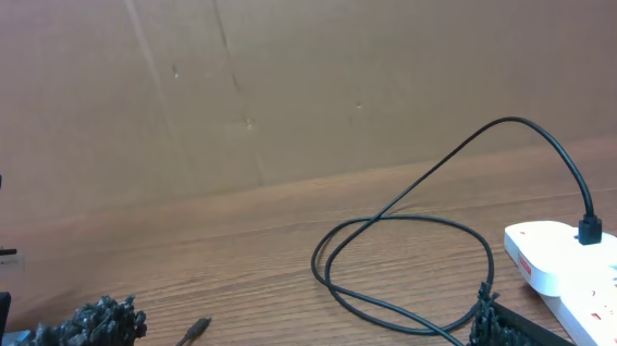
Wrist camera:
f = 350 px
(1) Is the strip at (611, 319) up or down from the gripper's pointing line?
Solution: down
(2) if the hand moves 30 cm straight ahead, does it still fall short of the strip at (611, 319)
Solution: no
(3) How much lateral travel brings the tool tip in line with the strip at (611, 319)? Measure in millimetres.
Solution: right: 216 mm
